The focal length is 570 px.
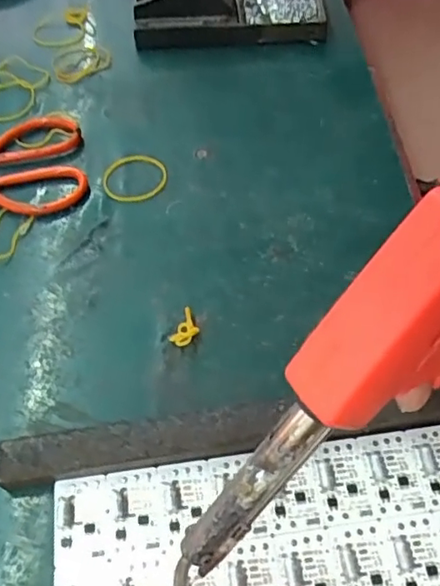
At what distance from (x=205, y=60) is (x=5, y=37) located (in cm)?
21.7

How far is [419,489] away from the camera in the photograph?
282 millimetres

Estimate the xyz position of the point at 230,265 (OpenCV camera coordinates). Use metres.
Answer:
(0.006, -0.017, 0.357)

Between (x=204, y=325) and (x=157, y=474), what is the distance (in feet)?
0.29

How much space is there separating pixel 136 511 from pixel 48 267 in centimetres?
16.5

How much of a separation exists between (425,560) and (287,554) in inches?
2.45

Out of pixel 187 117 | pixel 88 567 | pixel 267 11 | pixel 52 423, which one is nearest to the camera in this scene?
pixel 88 567

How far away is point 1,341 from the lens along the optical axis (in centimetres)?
33.5

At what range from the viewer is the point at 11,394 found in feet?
1.03

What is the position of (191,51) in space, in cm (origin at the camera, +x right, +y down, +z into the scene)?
(-2.4, -20.1, 47.6)

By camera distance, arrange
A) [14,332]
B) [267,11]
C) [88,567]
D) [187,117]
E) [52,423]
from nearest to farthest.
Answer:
1. [88,567]
2. [52,423]
3. [14,332]
4. [187,117]
5. [267,11]

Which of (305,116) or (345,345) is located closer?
(345,345)

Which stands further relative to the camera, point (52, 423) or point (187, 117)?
point (187, 117)

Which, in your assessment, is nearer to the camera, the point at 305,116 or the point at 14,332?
the point at 14,332

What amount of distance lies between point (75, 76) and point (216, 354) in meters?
0.28

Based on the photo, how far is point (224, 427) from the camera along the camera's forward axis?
0.931 ft

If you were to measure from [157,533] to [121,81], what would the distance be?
346 mm

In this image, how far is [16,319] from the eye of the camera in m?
0.34

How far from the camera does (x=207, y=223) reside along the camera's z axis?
1.245 ft

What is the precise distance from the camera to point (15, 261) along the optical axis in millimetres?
365

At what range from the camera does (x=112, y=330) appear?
336 mm

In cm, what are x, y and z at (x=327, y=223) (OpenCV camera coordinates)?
(6.9, -4.5, 37.5)

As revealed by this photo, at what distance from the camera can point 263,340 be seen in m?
0.33
